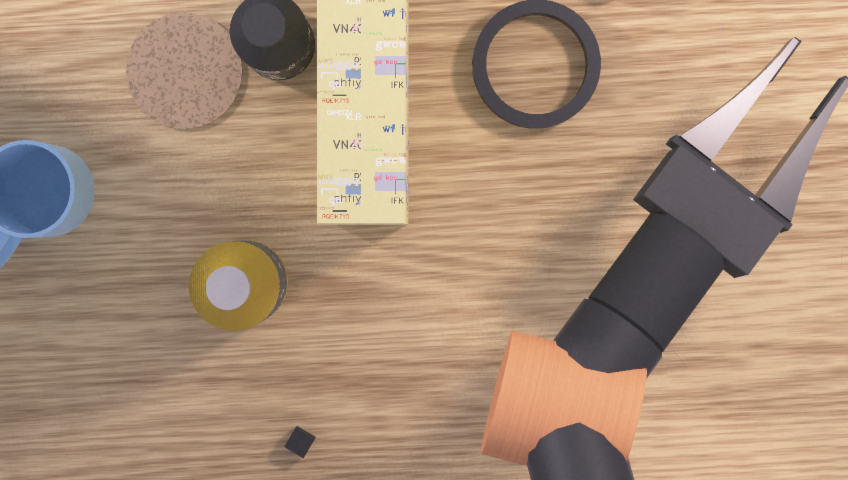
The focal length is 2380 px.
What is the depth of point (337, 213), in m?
1.52
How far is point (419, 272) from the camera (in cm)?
180.7
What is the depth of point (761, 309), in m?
1.81
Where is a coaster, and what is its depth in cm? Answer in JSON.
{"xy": [183, 71], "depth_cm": 180.2}
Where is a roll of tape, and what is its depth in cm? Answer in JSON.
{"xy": [565, 19], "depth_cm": 178.1}
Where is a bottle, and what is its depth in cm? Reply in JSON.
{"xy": [238, 284], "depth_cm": 163.6}
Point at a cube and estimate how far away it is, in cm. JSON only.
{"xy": [300, 442], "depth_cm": 179.1}
